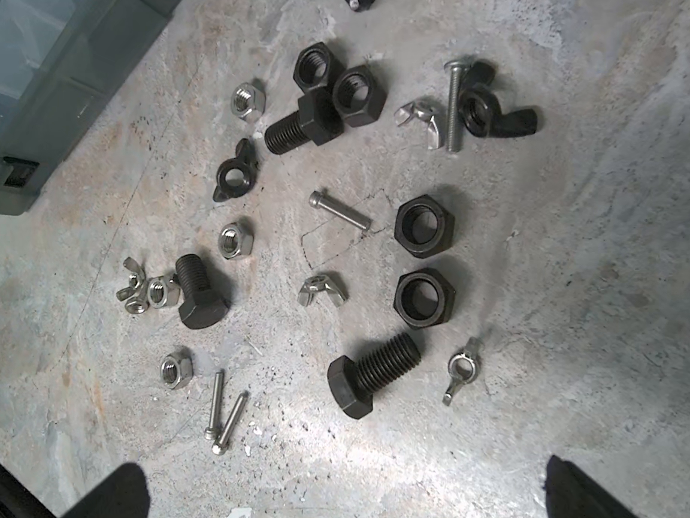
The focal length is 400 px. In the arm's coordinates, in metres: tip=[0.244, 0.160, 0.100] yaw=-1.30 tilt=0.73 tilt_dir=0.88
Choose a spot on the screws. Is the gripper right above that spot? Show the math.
Screws: at (372, 378)
Going straight down, the gripper lands at: (435, 403)
Gap right in the image ≈ -0.024 m
Gap up in the image ≈ 0.011 m
Image right, in the arm's axes = (cos(yaw), sin(yaw)) = (cos(-1.30), sin(-1.30)) = (0.267, -0.964)
Image up, in the arm's axes = (-sin(yaw), cos(yaw)) = (0.964, 0.267)
Move = gap right × image right + gap up × image up = -0.024 × (0.267, -0.964) + 0.011 × (0.964, 0.267) = (0.004, 0.026) m
Goal = tip + move = (0.244, 0.160) + (0.004, 0.026) = (0.248, 0.186) m
Distance to move = √(0.004² + 0.026²) = 0.026 m
Lined up (within 0.02 m)? 0.026 ≥ 0.02, so no
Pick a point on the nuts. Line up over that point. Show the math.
Nuts: at (423, 225)
Going straight down, the gripper lands at: (435, 403)
Gap right in the image ≈ -0.003 m
Gap up in the image ≈ 0.076 m
Image right, in the arm's axes = (cos(yaw), sin(yaw)) = (cos(-1.30), sin(-1.30)) = (0.267, -0.964)
Image up, in the arm's axes = (-sin(yaw), cos(yaw)) = (0.964, 0.267)
Move = gap right × image right + gap up × image up = -0.003 × (0.267, -0.964) + 0.076 × (0.964, 0.267) = (0.072, 0.023) m
Goal = tip + move = (0.244, 0.160) + (0.072, 0.023) = (0.316, 0.183) m
Distance to move = √(0.072² + 0.023²) = 0.076 m
Already lined up (within 0.02 m)? 0.076 ≥ 0.02, so no
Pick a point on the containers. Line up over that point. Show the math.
Containers: at (0, 63)
Going straight down, the gripper lands at: (435, 403)
Gap right in the image ≈ -0.316 m
Gap up in the image ≈ 0.209 m
Image right, in the arm's axes = (cos(yaw), sin(yaw)) = (cos(-1.30), sin(-1.30)) = (0.267, -0.964)
Image up, in the arm's axes = (-sin(yaw), cos(yaw)) = (0.964, 0.267)
Move = gap right × image right + gap up × image up = -0.316 × (0.267, -0.964) + 0.209 × (0.964, 0.267) = (0.117, 0.360) m
Goal = tip + move = (0.244, 0.160) + (0.117, 0.360) = (0.361, 0.520) m
Distance to move = √(0.117² + 0.360²) = 0.379 m
Already lined up (within 0.02 m)? 0.379 ≥ 0.02, so no
